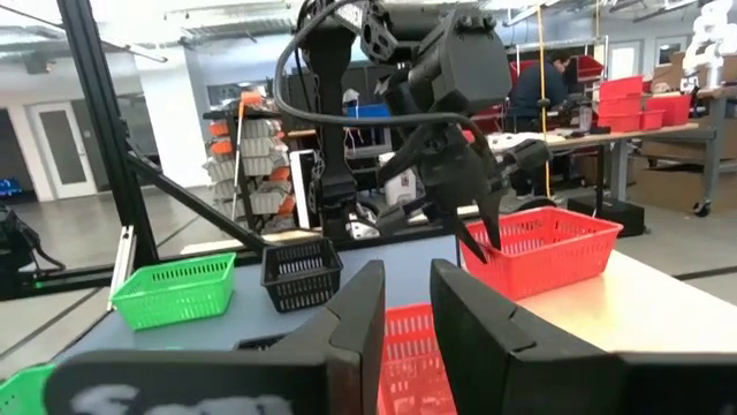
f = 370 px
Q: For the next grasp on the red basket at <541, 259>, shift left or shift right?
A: Right, judging by the image.
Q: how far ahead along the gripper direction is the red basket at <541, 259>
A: 242 millimeters more.
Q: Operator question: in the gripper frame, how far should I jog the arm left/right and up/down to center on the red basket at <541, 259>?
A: Move the gripper 164 millimeters to the right and 126 millimeters down.
